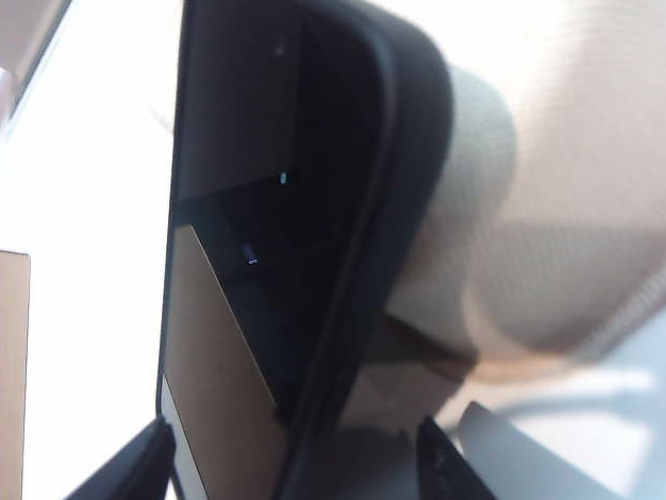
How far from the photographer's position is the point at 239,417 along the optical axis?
4.11 inches

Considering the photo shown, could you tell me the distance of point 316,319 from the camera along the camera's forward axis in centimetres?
7.3

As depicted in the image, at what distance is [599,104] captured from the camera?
0.224ft

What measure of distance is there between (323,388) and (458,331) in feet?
0.11

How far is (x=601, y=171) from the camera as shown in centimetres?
7.4

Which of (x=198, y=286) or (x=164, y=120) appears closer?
(x=198, y=286)

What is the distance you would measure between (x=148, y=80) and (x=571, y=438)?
29.3 centimetres

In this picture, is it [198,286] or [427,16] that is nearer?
[427,16]

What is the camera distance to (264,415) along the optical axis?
0.305ft

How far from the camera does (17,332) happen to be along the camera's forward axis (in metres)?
0.38

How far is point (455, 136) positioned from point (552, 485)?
79 mm

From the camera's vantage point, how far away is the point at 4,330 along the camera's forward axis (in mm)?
370

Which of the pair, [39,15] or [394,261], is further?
[39,15]

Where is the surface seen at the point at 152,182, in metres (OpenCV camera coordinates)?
(-0.099, -0.037, 0.268)

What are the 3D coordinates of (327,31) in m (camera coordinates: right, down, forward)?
(-0.001, -0.028, 0.062)

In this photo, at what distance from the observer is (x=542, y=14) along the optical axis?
0.214 ft

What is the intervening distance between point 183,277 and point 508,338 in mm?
83

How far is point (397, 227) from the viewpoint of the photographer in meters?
0.06

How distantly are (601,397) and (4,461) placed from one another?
1.236 feet

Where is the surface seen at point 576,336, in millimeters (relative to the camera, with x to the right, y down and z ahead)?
(49, 18, 98)

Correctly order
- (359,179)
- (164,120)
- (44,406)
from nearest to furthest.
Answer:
(359,179)
(164,120)
(44,406)

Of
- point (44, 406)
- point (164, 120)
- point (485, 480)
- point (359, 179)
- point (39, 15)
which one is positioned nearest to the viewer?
point (359, 179)

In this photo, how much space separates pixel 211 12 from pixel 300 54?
3.4 centimetres
